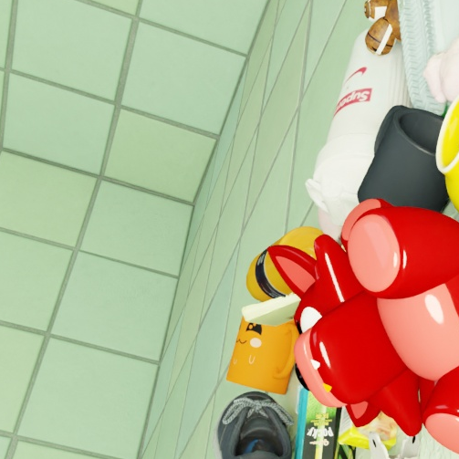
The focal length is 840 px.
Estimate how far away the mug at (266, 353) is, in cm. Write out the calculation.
Opposite edges: (290, 322), (273, 393)
Physical span across the line of sight ≈ 9.1 cm
Span in the image = √((290 - 273)² + (393 - 322)²) = 73 px
Distance from the camera = focal length × physical span / span in the image = 840 × 9.1 / 73 = 104.7 cm
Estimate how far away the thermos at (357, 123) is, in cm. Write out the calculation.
Opposite edges: (398, 44), (330, 236)
Physical span across the line of sight ≈ 20.1 cm
Span in the image = √((398 - 330)² + (236 - 44)²) = 204 px
Distance from the camera = focal length × physical span / span in the image = 840 × 20.1 / 204 = 82.8 cm
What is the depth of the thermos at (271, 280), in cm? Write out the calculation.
Opposite edges: (304, 226), (258, 301)
Physical span across the line of sight ≈ 11.2 cm
Span in the image = √((304 - 258)² + (301 - 226)²) = 88 px
Distance from the camera = focal length × physical span / span in the image = 840 × 11.2 / 88 = 106.9 cm
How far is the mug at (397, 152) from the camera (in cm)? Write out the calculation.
Opposite edges: (403, 105), (403, 206)
Physical span across the line of sight ≈ 8.3 cm
Span in the image = 206 - 105 = 101 px
Distance from the camera = focal length × physical span / span in the image = 840 × 8.3 / 101 = 69.0 cm
